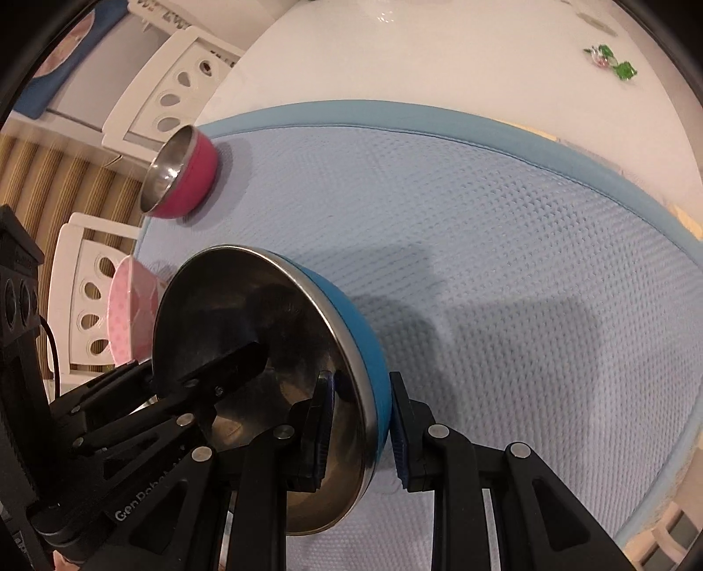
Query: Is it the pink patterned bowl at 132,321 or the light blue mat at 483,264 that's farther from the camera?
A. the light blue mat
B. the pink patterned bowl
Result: B.
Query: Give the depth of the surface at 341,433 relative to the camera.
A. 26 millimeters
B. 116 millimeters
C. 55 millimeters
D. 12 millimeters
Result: B.
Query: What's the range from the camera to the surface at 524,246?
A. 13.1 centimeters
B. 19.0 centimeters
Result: A.
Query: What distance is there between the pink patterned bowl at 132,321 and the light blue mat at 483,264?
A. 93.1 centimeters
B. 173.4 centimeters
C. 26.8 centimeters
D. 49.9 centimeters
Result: C.
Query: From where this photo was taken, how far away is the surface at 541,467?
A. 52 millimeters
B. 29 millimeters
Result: A.
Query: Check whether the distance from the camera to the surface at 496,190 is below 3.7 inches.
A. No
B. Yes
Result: A.
